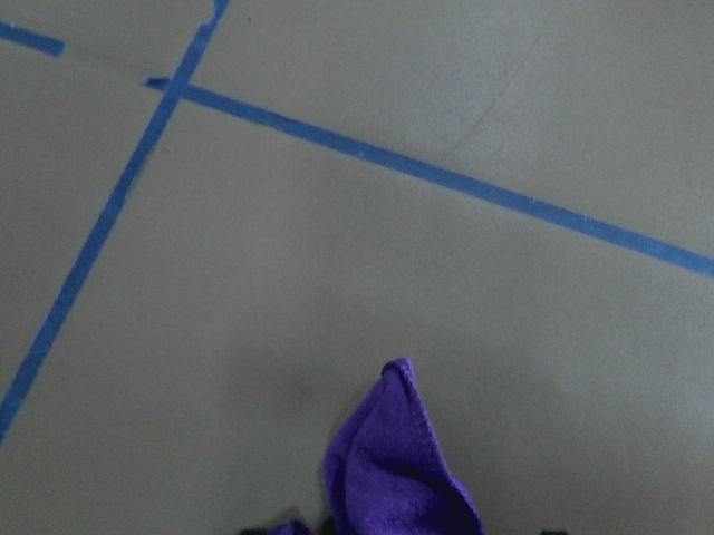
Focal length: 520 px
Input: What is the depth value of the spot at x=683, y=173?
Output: 0.281 m
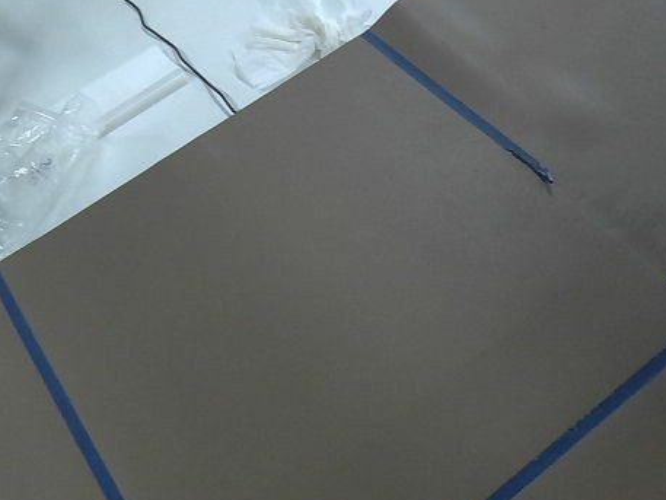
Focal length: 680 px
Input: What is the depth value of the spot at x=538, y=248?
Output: 0.512 m
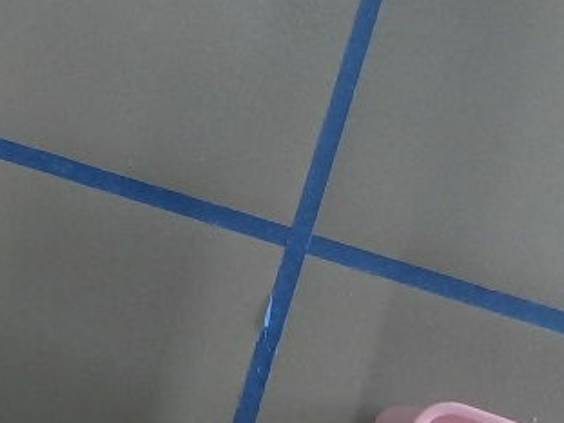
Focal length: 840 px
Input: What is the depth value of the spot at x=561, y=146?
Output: 0.417 m
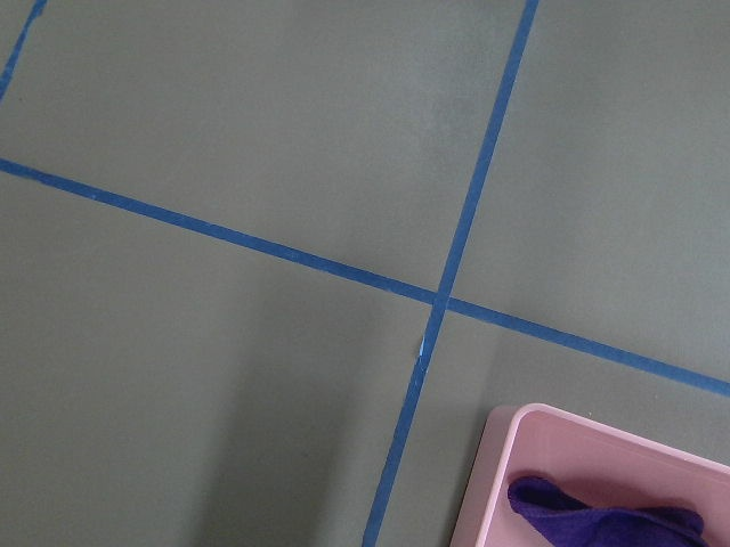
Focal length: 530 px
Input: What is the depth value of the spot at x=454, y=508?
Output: 0.372 m
